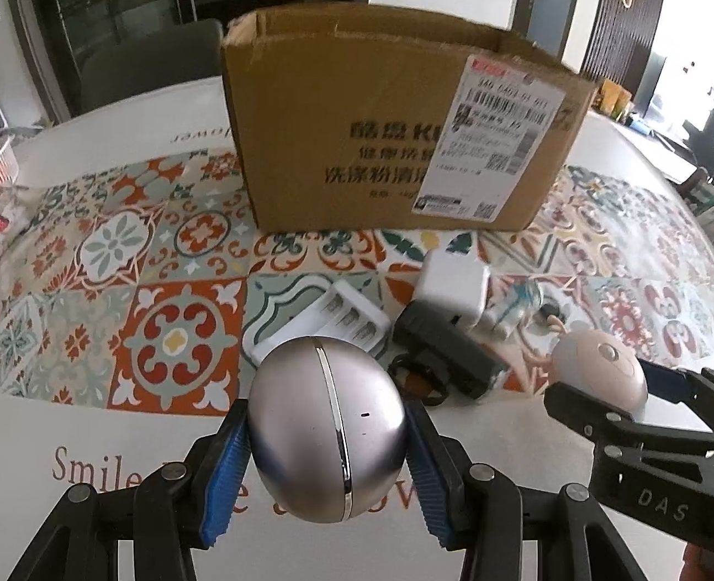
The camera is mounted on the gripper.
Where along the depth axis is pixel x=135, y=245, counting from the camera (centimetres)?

24.9 centimetres

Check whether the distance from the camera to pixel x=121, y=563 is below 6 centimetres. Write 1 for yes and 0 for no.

0

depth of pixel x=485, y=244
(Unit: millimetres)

269 millimetres

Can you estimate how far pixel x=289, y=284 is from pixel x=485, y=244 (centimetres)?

16.2 centimetres

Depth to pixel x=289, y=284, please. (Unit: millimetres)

232 millimetres

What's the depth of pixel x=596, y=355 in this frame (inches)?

5.6 inches

